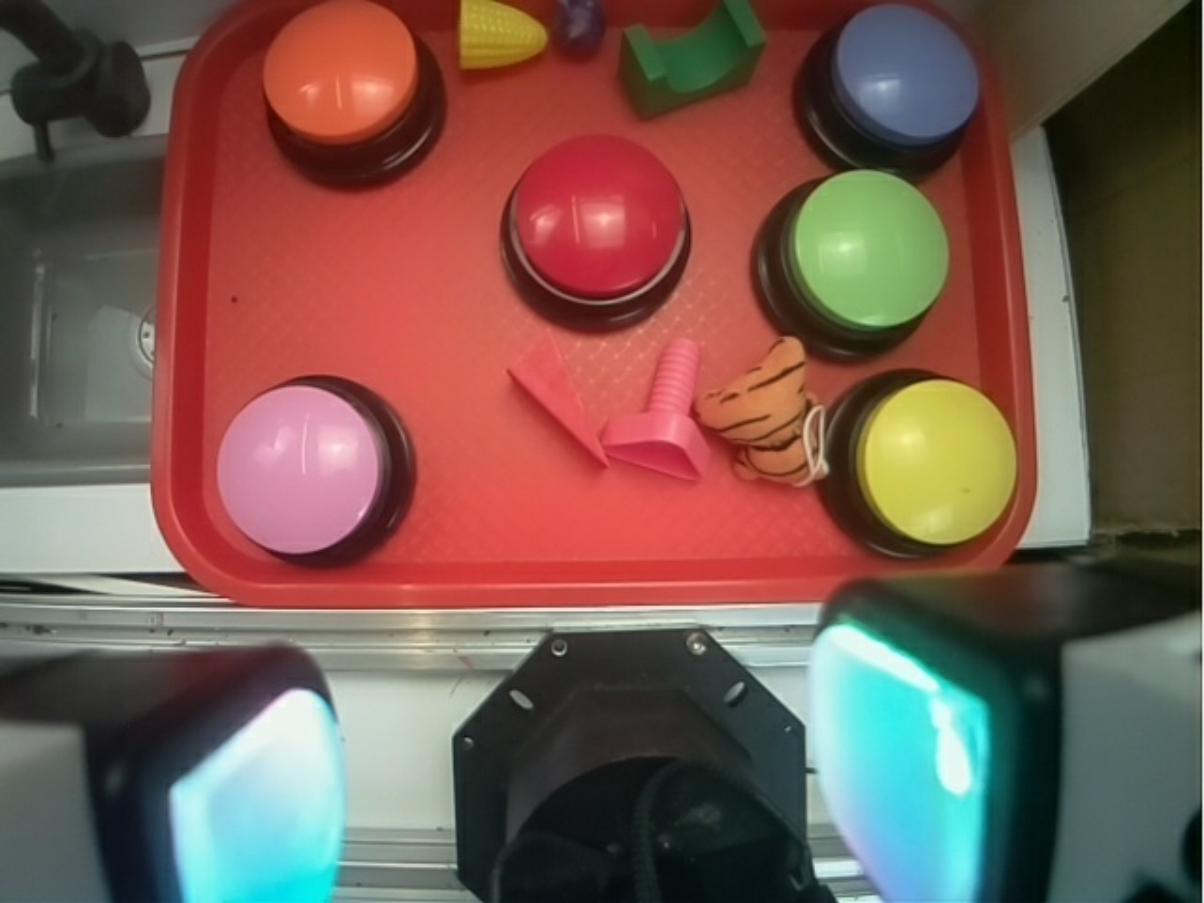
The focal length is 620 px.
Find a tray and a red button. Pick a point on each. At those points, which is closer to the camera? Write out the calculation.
Tray: pixel (198, 337), depth ≈ 28.3 cm
Red button: pixel (597, 219), depth ≈ 25.6 cm
Depths: 25.6 < 28.3
Answer: red button
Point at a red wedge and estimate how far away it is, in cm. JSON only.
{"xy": [561, 399], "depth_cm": 25.9}
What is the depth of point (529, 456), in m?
0.288
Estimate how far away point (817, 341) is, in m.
0.282
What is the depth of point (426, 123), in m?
0.280
